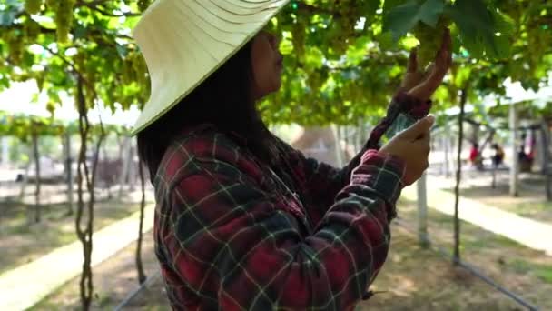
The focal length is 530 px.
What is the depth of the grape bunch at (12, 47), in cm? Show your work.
Edges: (13, 30), (17, 64)
True size: about 20.3 cm
Size in pixels = sqrt((17 - 13)^2 + (64 - 30)^2) = 34 px
Distance from the camera = focal length * true size / size in pixels = 530 * 20.3 / 34 = 316.4 cm
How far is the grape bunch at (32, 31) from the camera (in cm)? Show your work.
Edges: (31, 18), (31, 42)
True size: about 12.8 cm
Size in pixels = 42 - 18 = 24 px
Distance from the camera = focal length * true size / size in pixels = 530 * 12.8 / 24 = 282.7 cm
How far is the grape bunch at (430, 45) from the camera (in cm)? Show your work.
Edges: (442, 16), (423, 68)
True size: about 11.9 cm
Size in pixels = sqrt((442 - 423)^2 + (68 - 16)^2) = 55 px
Distance from the camera = focal length * true size / size in pixels = 530 * 11.9 / 55 = 114.7 cm
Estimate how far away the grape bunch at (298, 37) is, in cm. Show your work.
Edges: (298, 20), (298, 59)
True size: about 21.8 cm
Size in pixels = 59 - 20 = 39 px
Distance from the camera = focal length * true size / size in pixels = 530 * 21.8 / 39 = 296.3 cm
